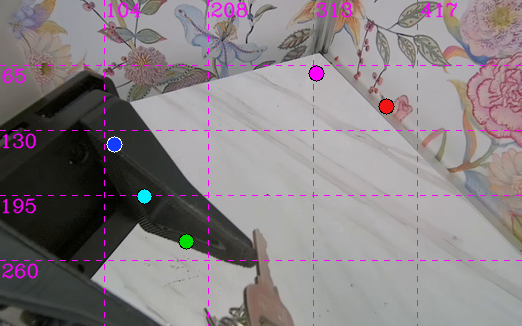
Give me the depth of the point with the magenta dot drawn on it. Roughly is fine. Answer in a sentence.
The point with the magenta dot drawn on it is at a depth of 75 centimetres.
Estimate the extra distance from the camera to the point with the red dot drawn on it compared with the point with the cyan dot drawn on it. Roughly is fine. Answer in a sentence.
How much farther the point with the red dot drawn on it is than the point with the cyan dot drawn on it from the camera: 58 centimetres.
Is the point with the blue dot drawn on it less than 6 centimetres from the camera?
No.
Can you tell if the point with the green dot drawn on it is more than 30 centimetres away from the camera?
No.
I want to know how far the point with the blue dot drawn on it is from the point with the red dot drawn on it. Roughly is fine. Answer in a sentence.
The distance of the point with the blue dot drawn on it from the point with the red dot drawn on it is about 70 centimetres.
